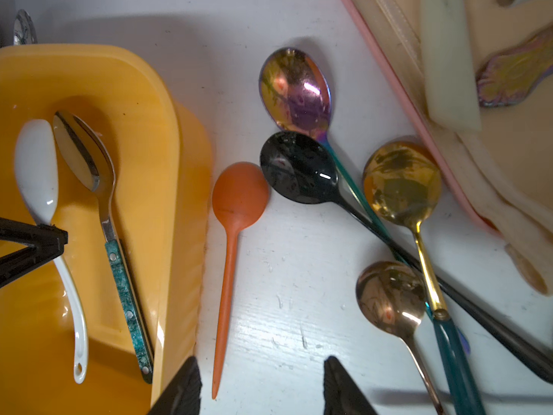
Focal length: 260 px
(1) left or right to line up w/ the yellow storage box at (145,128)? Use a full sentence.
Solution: Relative to my fingers, the yellow storage box at (145,128) is on my left.
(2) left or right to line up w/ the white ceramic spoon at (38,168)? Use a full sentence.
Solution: Relative to my fingers, the white ceramic spoon at (38,168) is on my left.
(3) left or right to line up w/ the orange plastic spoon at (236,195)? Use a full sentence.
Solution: Relative to my fingers, the orange plastic spoon at (236,195) is on my left.
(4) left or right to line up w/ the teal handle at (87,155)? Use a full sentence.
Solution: Relative to my fingers, the teal handle at (87,155) is on my left.
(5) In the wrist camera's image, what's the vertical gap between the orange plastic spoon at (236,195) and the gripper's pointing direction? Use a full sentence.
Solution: The end-effector-frame vertical offset from the gripper line to the orange plastic spoon at (236,195) comes out to 26mm up.
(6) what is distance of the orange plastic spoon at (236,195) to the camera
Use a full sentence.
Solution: From where the picture was taken, the orange plastic spoon at (236,195) is about 174mm away.
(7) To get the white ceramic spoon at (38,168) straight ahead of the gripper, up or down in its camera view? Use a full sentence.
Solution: For the jaws to point directly at the white ceramic spoon at (38,168), the camera frame direction is up.
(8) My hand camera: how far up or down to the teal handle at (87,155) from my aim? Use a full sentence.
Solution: For the arm to point straight at the teal handle at (87,155), its up/down shift in the gripper's own frame is 44mm up.
